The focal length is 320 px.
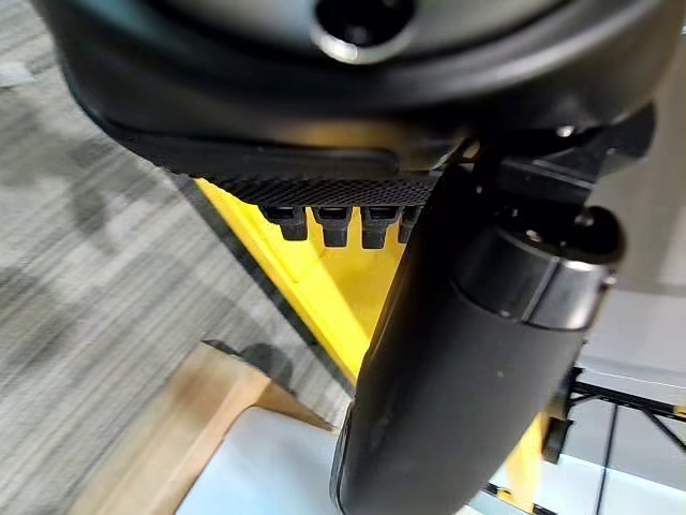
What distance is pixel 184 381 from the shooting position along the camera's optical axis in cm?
65.6

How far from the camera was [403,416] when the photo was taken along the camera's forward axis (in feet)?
0.258

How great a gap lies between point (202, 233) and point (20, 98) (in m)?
0.327

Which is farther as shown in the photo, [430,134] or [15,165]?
[15,165]

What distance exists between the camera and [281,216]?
0.467 ft

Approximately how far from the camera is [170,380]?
672mm

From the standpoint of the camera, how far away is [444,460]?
0.081 m

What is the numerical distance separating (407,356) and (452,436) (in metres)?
0.022

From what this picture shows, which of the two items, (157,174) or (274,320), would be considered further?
(274,320)

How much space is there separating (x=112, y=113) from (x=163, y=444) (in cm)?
69.3

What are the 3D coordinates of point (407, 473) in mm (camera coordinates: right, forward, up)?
(12, 86, -53)

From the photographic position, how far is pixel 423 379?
0.239 ft

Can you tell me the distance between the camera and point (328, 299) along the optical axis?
70.5 centimetres

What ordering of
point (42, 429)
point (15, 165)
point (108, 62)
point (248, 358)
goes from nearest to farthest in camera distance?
point (108, 62) → point (15, 165) → point (42, 429) → point (248, 358)

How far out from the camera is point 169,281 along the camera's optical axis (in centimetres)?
65.6

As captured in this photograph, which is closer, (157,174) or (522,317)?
(522,317)

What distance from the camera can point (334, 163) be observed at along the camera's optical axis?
0.060 metres

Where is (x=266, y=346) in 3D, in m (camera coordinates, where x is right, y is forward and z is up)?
(-0.250, 0.868, -0.197)

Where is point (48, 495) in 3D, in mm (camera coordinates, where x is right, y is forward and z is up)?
(-534, 544, -381)

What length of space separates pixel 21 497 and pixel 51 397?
168 millimetres

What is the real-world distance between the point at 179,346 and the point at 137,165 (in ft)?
1.187

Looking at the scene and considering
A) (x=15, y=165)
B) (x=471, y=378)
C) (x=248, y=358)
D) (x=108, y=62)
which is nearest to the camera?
(x=108, y=62)

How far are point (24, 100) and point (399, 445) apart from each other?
693 mm
